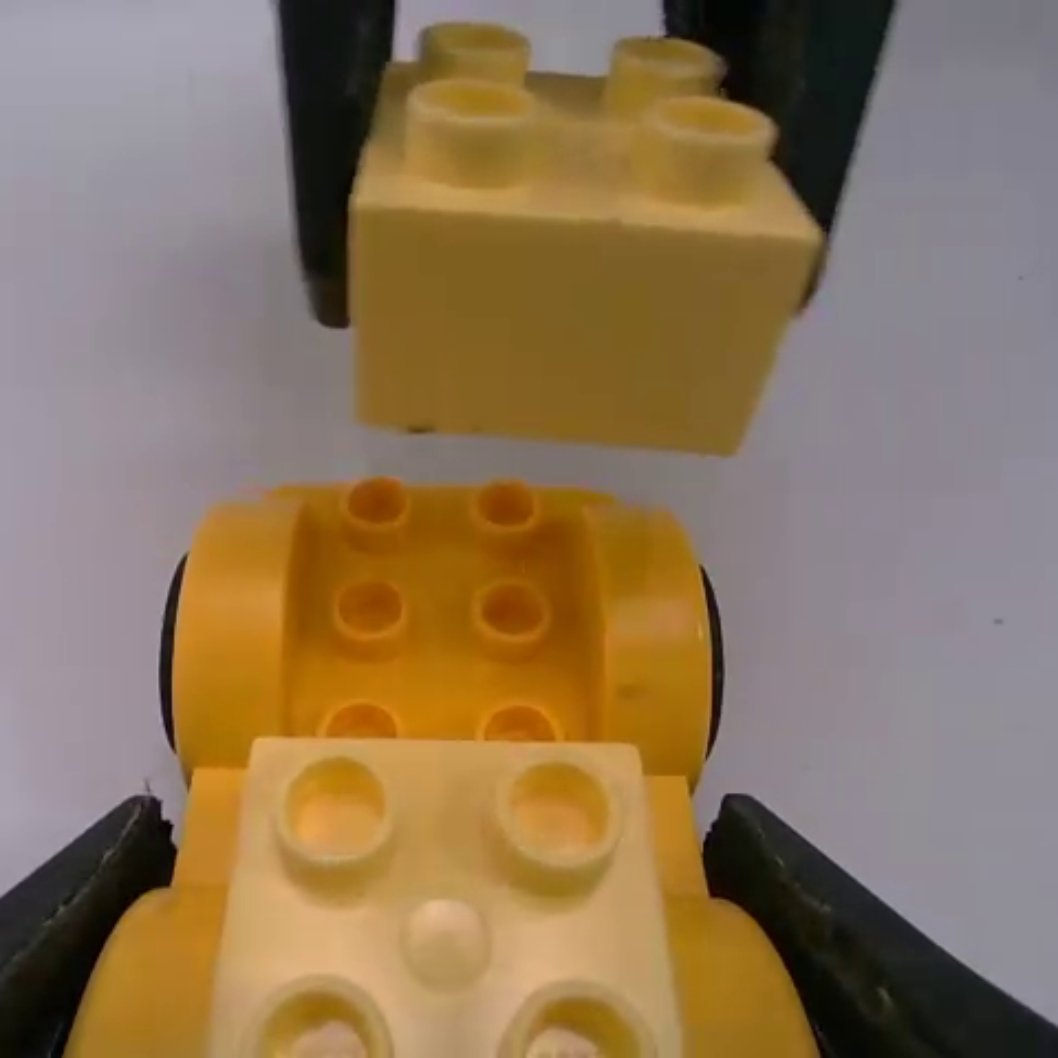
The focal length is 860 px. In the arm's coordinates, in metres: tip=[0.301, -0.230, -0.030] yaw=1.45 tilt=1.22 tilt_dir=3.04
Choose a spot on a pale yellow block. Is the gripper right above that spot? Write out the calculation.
Pale yellow block: pixel (446, 924)
Going straight down, the gripper lands at: (426, 849)
Gap right in the picture ~ 0.003 m
Gap up in the picture ~ -0.020 m
Picture right, in the arm's axes = (cos(yaw), sin(yaw)) = (cos(1.45), sin(1.45)) = (0.121, 0.993)
Picture up, in the arm's axes = (-sin(yaw), cos(yaw)) = (-0.993, 0.121)
Move = gap right * picture right + gap up * picture up = 0.003 * (0.121, 0.993) + (-0.020) * (-0.993, 0.121) = (0.020, 0.001) m
Target = tip + move = (0.301, -0.230) + (0.020, 0.001) = (0.321, -0.229) m
Distance to move = sqrt(0.020**2 + 0.001**2) = 0.02002 m
Lined up (within 0.02 m)? 0.02002 >= 0.02, so no
